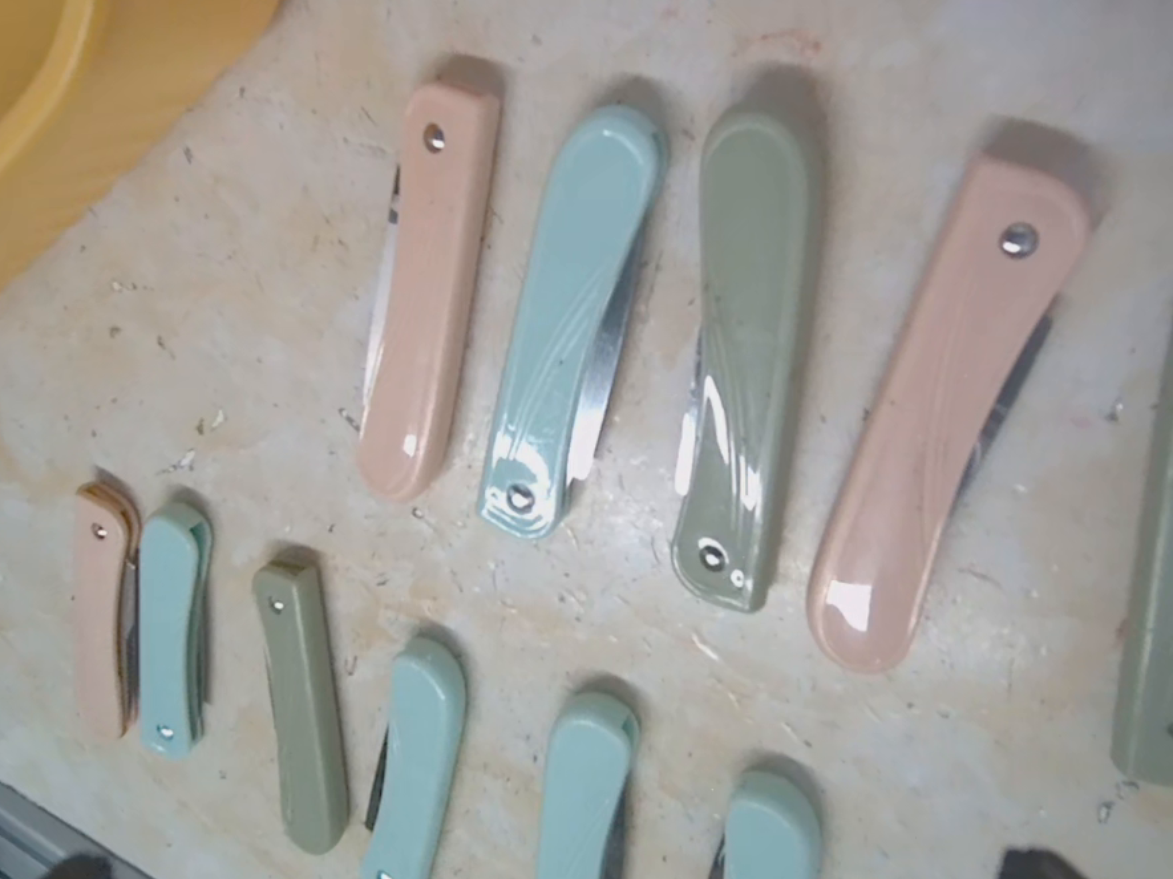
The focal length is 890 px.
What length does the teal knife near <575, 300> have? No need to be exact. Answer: About 4 inches
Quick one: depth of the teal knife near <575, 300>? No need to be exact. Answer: About 8 inches
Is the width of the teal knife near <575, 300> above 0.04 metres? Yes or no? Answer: No
